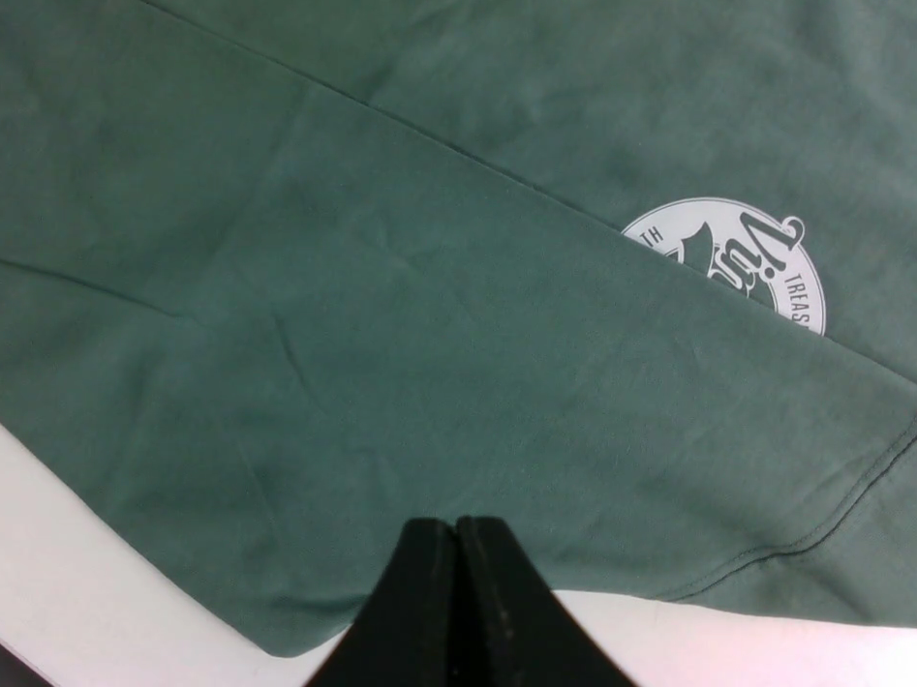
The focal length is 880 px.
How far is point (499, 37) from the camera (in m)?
0.335
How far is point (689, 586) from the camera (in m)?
0.310
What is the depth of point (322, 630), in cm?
31.6
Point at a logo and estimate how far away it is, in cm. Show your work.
Pixel: (723, 238)
Opposite edges: (722, 284), (760, 211)
Apparent size = sqrt((760 - 722)**2 + (284 - 211)**2) = 82 px
Physical size ~ 3.1 cm
Depth = focal length * physical size / apparent size = 880 * 3.1 / 82 = 33.3 cm
